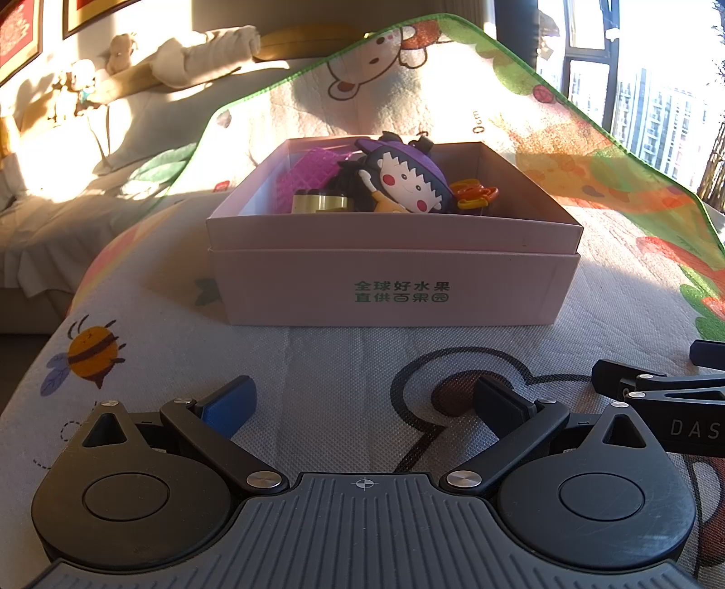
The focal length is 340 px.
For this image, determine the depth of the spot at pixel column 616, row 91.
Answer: 1.703 metres
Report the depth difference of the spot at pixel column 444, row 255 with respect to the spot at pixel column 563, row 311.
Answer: -0.047 metres
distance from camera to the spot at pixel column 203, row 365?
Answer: 0.161 metres
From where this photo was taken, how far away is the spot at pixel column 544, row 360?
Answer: 0.165 metres
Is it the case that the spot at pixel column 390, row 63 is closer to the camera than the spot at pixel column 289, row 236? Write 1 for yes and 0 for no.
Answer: 0
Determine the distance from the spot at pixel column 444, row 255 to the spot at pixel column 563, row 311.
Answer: 0.110 metres
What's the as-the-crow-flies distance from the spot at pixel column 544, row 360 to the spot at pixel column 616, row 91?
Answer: 2.947 metres
